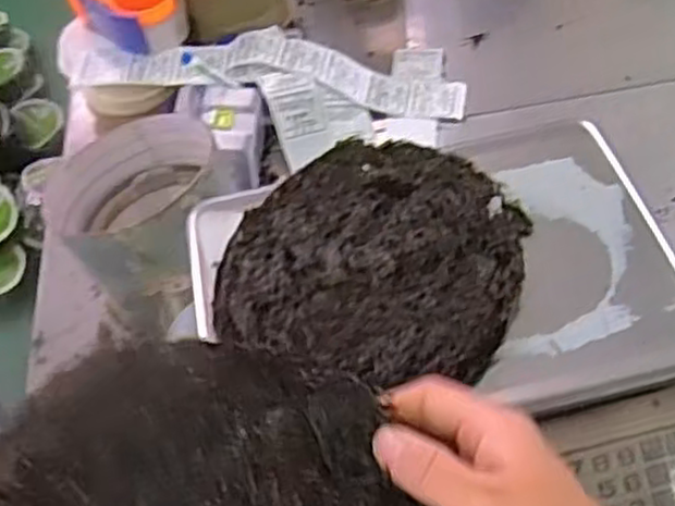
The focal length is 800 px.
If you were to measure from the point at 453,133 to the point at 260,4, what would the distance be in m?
0.35

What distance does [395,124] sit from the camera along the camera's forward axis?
1.08m

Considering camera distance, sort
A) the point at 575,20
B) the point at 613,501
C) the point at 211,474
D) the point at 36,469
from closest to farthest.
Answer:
the point at 36,469 < the point at 211,474 < the point at 613,501 < the point at 575,20

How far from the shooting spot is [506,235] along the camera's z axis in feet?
1.77

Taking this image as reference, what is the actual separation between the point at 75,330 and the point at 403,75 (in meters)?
0.56

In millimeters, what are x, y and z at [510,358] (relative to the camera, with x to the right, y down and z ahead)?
(110, 67, 503)

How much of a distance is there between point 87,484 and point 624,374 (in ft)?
1.09

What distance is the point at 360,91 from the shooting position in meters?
1.10

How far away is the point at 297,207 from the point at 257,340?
0.11 meters

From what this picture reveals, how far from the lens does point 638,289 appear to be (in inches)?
20.63

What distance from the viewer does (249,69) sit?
42.24 inches

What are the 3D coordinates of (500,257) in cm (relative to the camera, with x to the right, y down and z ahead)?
(10.9, 0.3, 52.9)

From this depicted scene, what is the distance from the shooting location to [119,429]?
0.31 meters

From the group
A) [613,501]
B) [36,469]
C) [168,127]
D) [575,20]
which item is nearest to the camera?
[36,469]

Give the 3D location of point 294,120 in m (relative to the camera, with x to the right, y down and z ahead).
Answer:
(-0.056, -0.173, 1.043)

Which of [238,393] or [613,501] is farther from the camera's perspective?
[613,501]

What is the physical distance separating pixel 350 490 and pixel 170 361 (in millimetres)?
91

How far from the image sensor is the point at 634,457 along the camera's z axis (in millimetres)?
505

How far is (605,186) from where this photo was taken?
1.890ft

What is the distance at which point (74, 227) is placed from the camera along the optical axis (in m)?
0.90

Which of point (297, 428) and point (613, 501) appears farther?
point (613, 501)

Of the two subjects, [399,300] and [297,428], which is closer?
[297,428]

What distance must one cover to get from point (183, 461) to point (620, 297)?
0.33 metres
